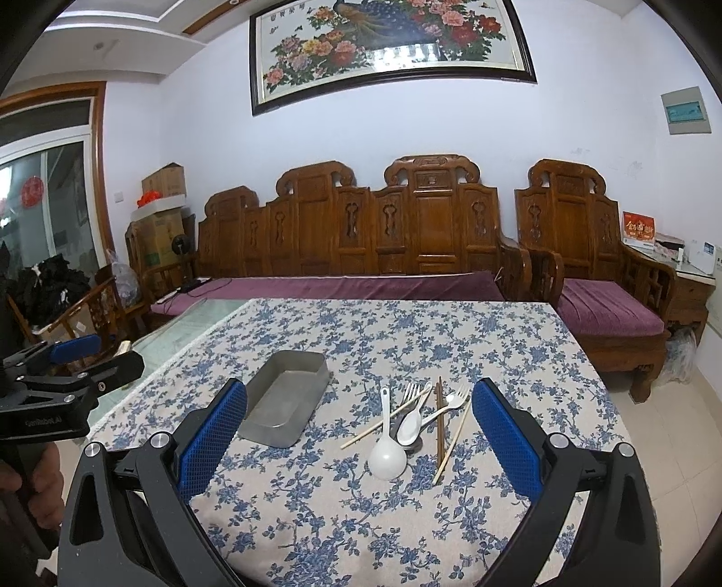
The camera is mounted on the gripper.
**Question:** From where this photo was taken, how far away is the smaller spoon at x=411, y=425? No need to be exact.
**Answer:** Roughly 39 centimetres.

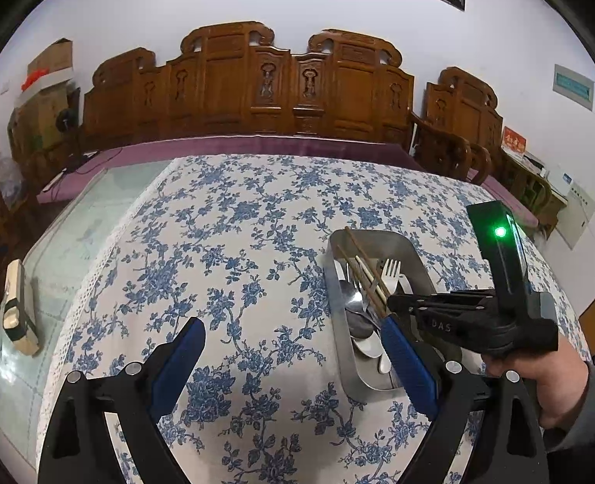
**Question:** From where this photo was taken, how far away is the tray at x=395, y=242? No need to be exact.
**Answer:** Roughly 32 centimetres.

